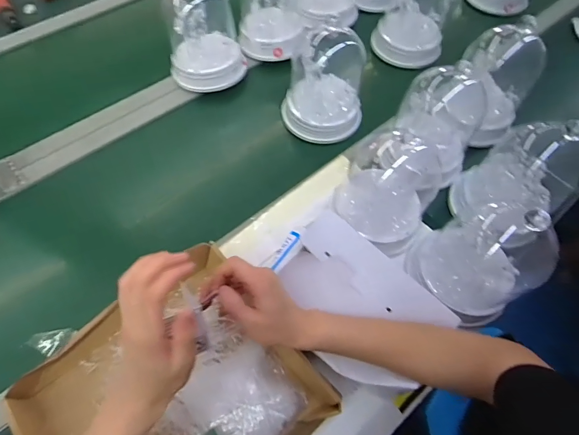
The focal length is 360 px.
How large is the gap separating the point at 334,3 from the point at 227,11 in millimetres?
290

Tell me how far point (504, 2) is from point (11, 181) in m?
1.152

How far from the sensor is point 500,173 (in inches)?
21.75

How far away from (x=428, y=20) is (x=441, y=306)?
614 mm

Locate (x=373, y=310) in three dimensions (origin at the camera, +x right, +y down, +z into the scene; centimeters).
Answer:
(11.3, 12.4, 48.6)

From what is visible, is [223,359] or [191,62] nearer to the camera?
[223,359]

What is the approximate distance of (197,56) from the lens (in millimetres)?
735

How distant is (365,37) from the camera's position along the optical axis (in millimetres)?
865

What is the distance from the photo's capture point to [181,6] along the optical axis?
676 millimetres

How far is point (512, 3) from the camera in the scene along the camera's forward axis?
87.9 centimetres

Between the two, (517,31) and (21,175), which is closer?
(517,31)

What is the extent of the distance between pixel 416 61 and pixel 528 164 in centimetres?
41.3

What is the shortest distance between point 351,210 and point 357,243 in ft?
0.245

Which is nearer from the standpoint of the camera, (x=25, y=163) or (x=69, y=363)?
(x=69, y=363)

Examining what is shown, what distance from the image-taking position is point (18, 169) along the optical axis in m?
0.654

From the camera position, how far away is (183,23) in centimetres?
70.8

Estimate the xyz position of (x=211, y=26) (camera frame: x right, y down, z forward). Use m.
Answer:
(-0.162, -0.396, 0.756)

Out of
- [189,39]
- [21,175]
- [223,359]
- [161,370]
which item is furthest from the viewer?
[189,39]

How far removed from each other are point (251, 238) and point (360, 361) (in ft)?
0.834

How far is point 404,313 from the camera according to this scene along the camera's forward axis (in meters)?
0.478

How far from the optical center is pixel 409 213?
559 mm

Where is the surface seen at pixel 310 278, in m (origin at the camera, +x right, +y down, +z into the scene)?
(0.028, 0.082, 0.487)

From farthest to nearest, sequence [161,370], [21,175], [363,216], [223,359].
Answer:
1. [21,175]
2. [363,216]
3. [223,359]
4. [161,370]
